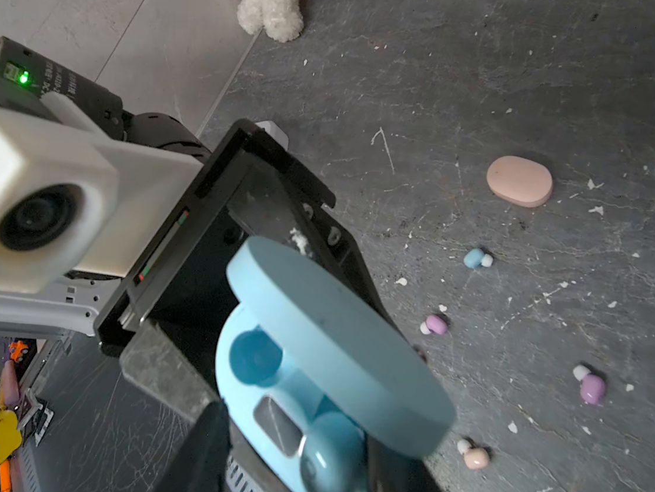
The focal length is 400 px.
If arms enter from the left and right edges of the photo and the nearer arm always does the grasp, should the right arm take the peach bud?
Yes.
Judging by the camera image, is 'the gripper is not to the left of the peach bud' false or true?
False.
